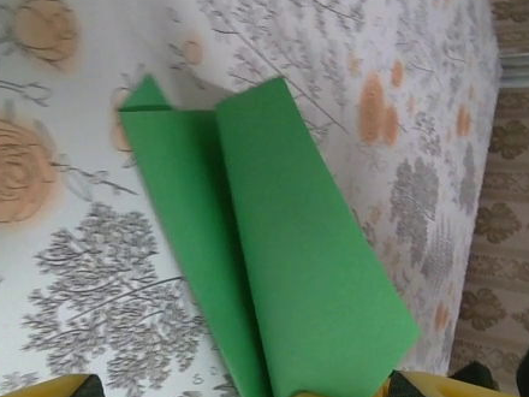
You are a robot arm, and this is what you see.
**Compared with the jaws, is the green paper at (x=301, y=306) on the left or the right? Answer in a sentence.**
In the photo, the green paper at (x=301, y=306) is found to the right of the gripper.

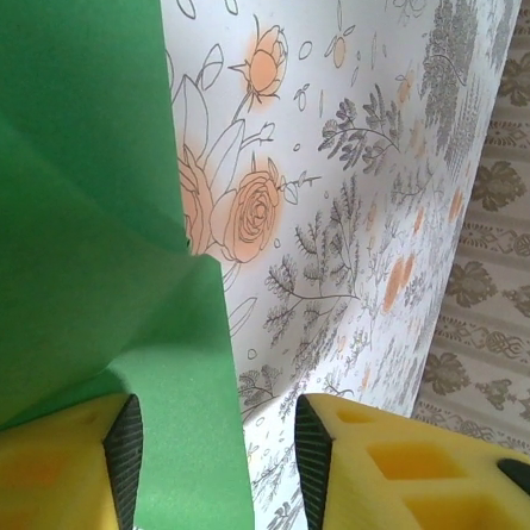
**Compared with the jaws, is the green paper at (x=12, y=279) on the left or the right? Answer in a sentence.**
In the photo, the green paper at (x=12, y=279) is found to the left of the gripper.

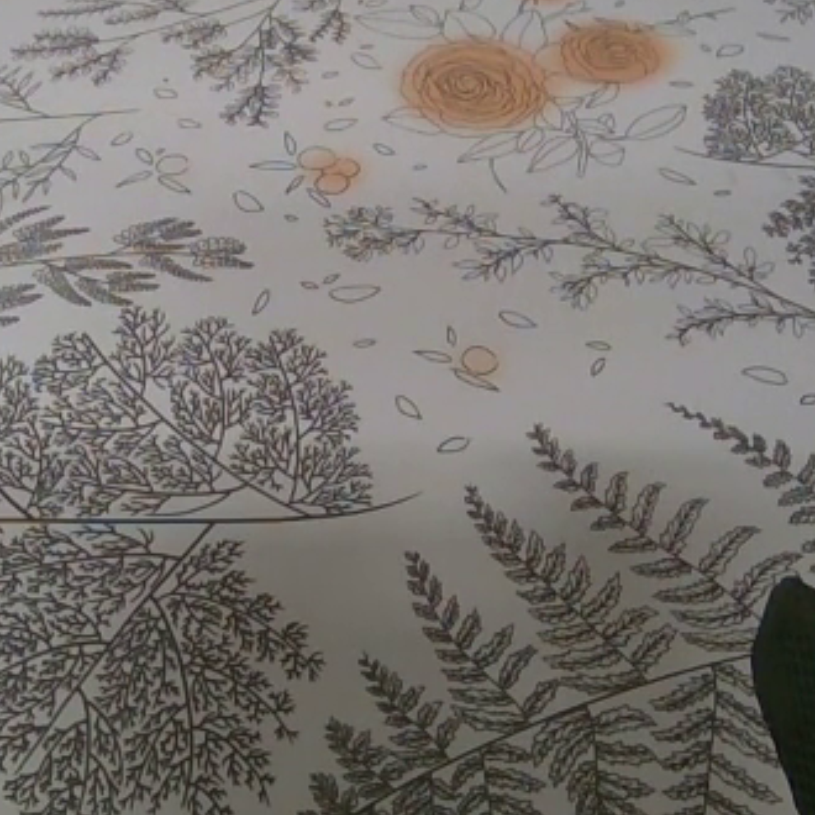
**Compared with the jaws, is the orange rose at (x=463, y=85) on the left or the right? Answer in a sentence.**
In the photo, the orange rose at (x=463, y=85) is found to the right of the gripper.

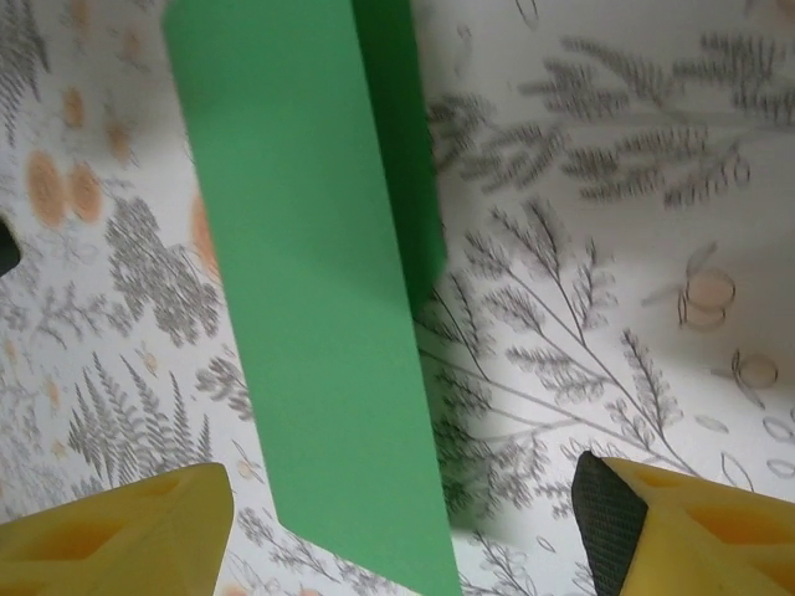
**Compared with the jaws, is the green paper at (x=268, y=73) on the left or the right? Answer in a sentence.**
In the photo, the green paper at (x=268, y=73) is found to the left of the gripper.

